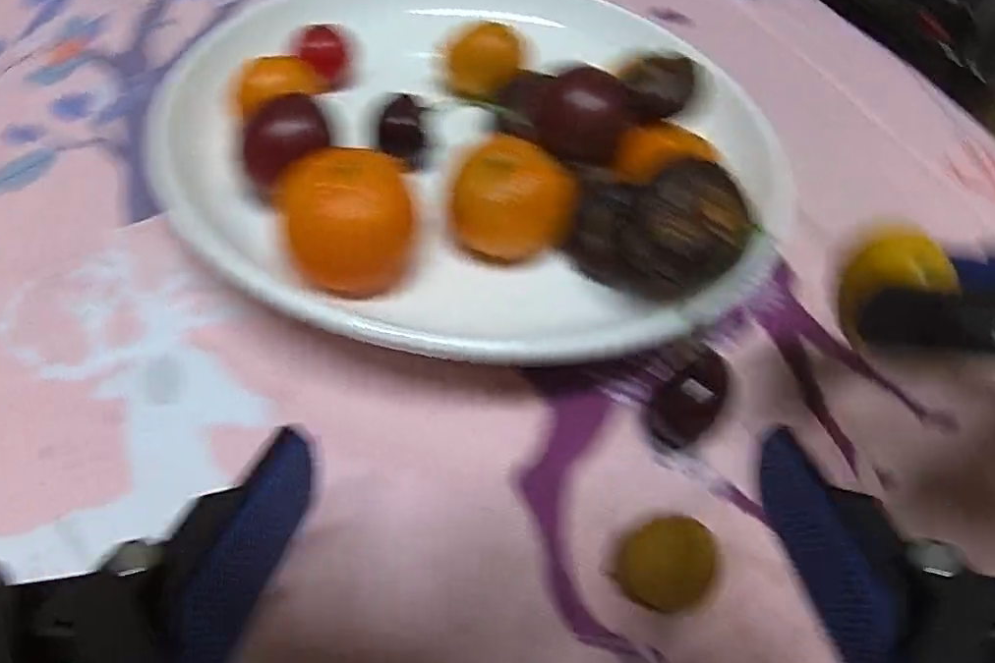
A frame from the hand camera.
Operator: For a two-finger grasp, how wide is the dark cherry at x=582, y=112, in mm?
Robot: 32 mm.
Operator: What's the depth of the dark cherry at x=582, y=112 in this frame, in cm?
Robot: 20.2 cm.
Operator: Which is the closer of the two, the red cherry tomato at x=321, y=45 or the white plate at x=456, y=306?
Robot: The white plate.
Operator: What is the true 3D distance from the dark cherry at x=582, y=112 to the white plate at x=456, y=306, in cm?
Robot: 7.9 cm.
